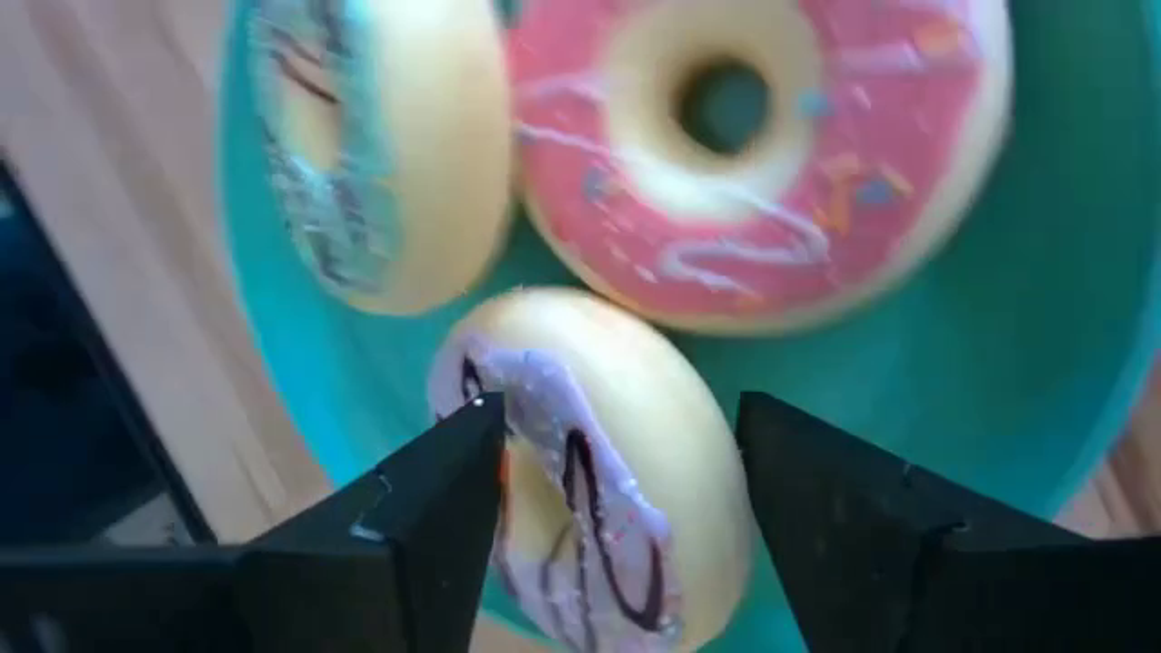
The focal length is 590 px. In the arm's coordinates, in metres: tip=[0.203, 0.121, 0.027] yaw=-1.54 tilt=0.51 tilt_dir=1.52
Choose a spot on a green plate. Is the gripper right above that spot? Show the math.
Green plate: at (982, 372)
Spot straight below the gripper: (635, 424)
Offset right in the picture ≈ 0.054 m
Offset up in the picture ≈ 0.011 m
Picture right, in the arm's axes = (cos(yaw), sin(yaw)) = (cos(-1.54), sin(-1.54)) = (0.031, -1.000)
Picture up, in the arm's axes = (-sin(yaw), cos(yaw)) = (1.000, 0.031)
Move = offset right × picture right + offset up × picture up = 0.054 × (0.031, -1.000) + 0.011 × (1.000, 0.031) = (0.013, -0.054) m
New position = tip + move = (0.203, 0.121) + (0.013, -0.054) = (0.216, 0.067) m
Distance to move = √(0.013² + (-0.054)²) = 0.056 m
Lined up (within 0.02 m)? 0.056 ≥ 0.02, so no
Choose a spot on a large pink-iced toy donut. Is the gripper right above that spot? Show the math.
Large pink-iced toy donut: at (739, 243)
Spot straight below the gripper: (635, 424)
Offset right in the picture ≈ 0.014 m
Offset up in the picture ≈ 0.034 m
Picture right, in the arm's axes = (cos(yaw), sin(yaw)) = (cos(-1.54), sin(-1.54)) = (0.031, -1.000)
Picture up, in the arm's axes = (-sin(yaw), cos(yaw)) = (1.000, 0.031)
Move = offset right × picture right + offset up × picture up = 0.014 × (0.031, -1.000) + 0.034 × (1.000, 0.031) = (0.034, -0.013) m
New position = tip + move = (0.203, 0.121) + (0.034, -0.013) = (0.237, 0.108) m
Distance to move = √(0.034² + (-0.013)²) = 0.036 m
Lined up (within 0.02 m)? 0.036 ≥ 0.02, so no
